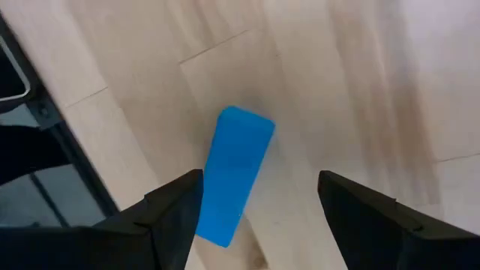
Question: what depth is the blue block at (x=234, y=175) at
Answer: 113 mm or so.

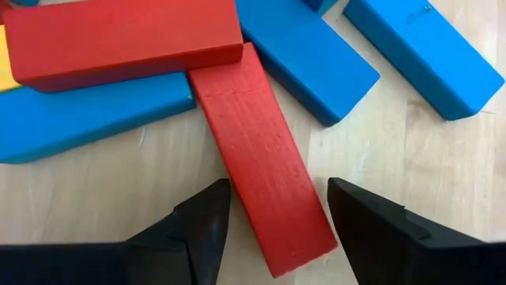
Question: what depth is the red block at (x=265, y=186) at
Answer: 99 mm or so.

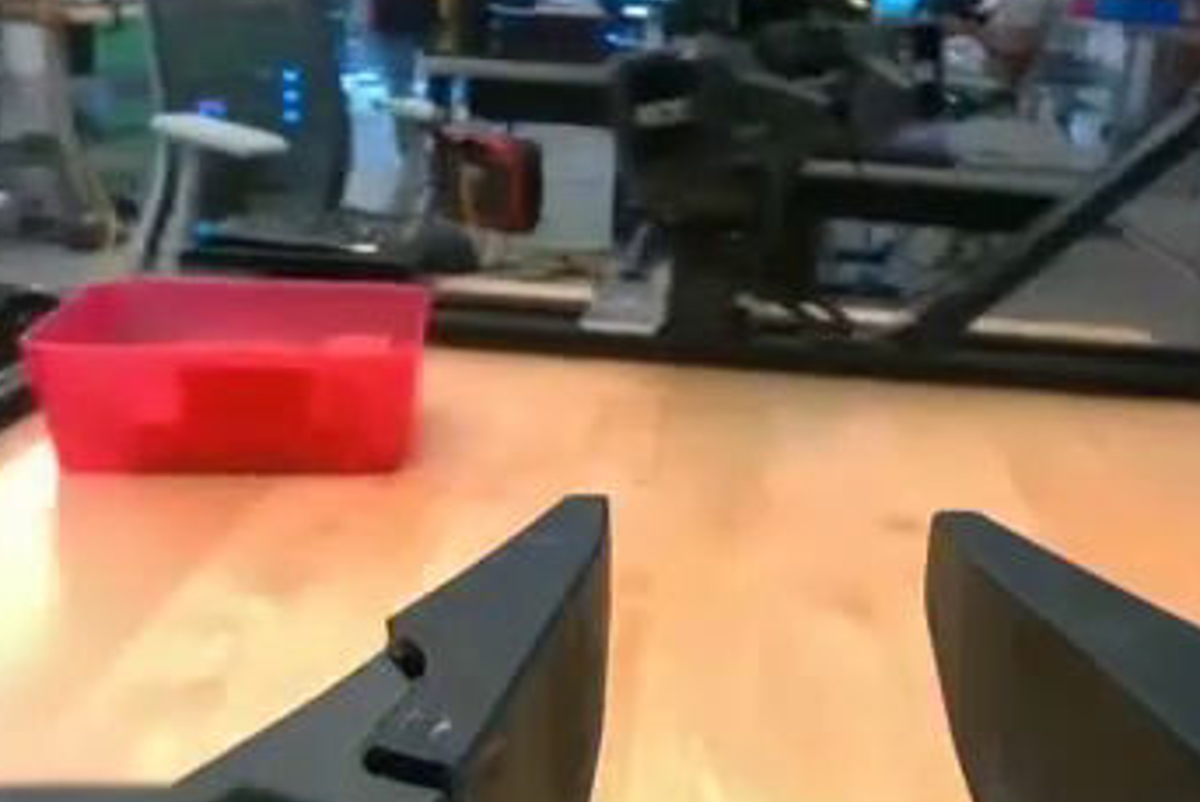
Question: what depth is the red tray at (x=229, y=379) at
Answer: 580 mm or so.

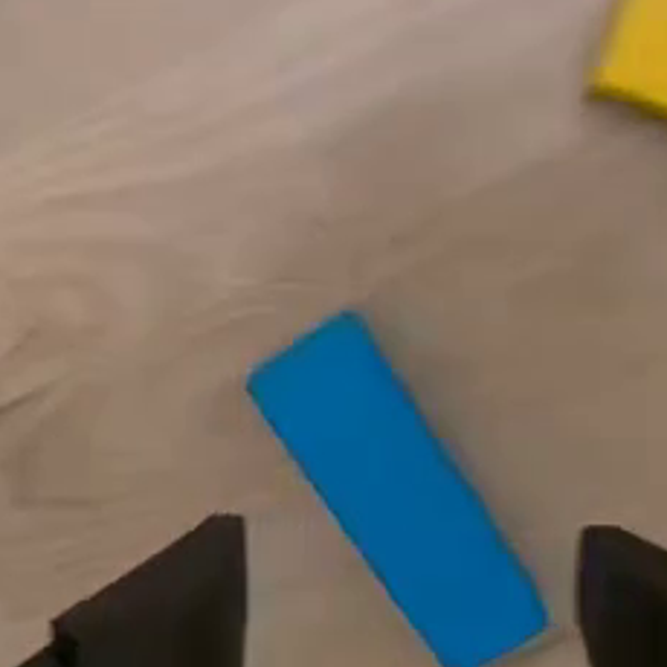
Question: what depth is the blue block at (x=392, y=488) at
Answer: 182 mm or so.

